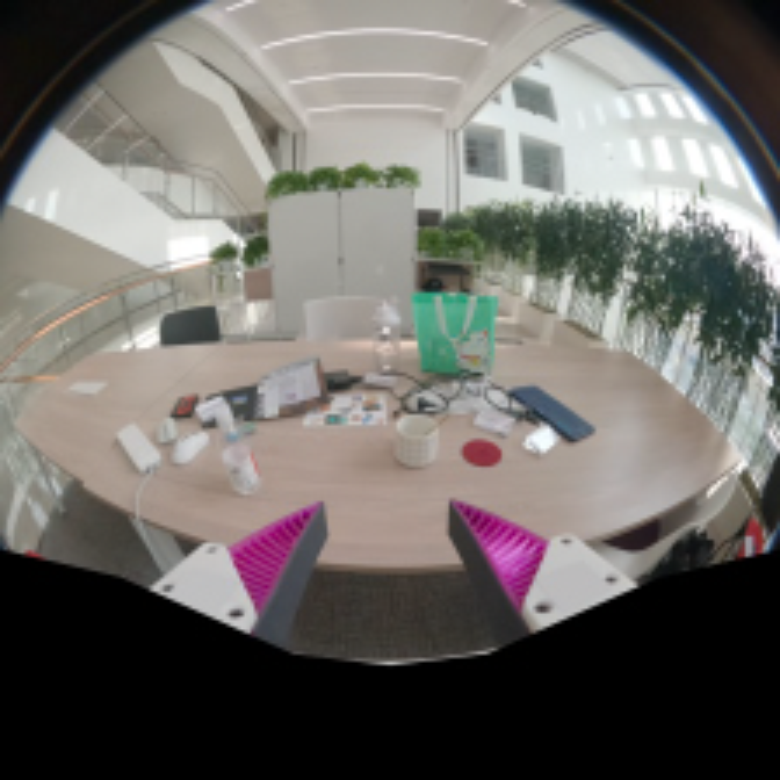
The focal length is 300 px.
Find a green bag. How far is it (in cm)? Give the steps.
Location: (454, 336)
Endpoints: (454, 294), (454, 374)
Apparent size = 374 - 294 = 80 px
True size ≈ 25.4 cm
Depth = focal length × true size / apparent size = 300 × 25.4 / 80 = 95.2 cm
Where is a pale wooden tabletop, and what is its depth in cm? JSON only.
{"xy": [349, 489], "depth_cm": 54.5}
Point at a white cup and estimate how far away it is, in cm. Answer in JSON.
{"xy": [419, 440], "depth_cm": 57.7}
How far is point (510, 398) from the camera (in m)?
0.843
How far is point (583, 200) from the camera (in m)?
2.298
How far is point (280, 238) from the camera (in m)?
2.784
